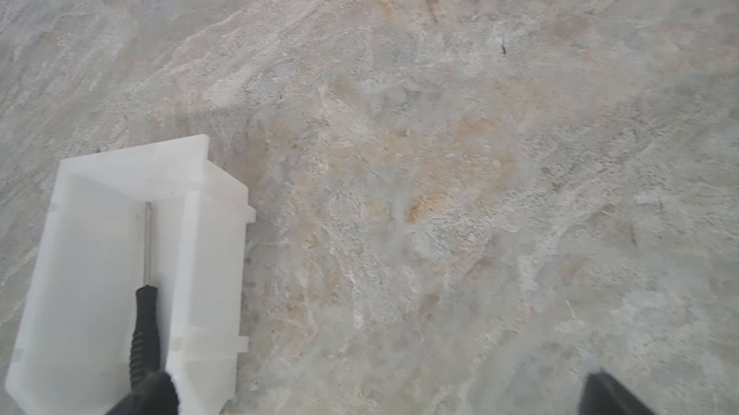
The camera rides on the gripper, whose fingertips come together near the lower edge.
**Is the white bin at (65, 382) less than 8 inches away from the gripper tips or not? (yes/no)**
no

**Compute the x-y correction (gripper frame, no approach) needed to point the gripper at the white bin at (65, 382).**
left: 8.7 inches, then down: 6.6 inches

